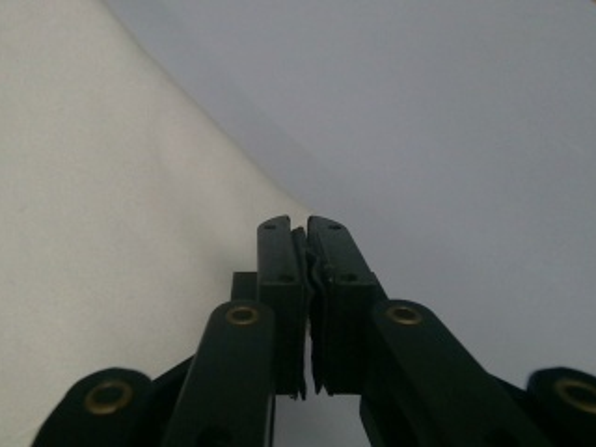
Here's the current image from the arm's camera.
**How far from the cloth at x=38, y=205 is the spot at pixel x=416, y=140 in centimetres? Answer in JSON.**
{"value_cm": 15}

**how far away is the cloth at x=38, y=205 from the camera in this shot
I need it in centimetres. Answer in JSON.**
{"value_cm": 13}

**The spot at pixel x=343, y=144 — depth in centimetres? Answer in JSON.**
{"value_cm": 16}

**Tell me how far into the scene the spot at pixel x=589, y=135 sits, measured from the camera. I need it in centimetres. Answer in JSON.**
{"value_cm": 20}

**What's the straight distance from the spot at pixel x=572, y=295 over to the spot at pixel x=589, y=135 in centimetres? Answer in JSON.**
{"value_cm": 9}

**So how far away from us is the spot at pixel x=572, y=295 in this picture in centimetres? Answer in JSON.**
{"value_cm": 16}

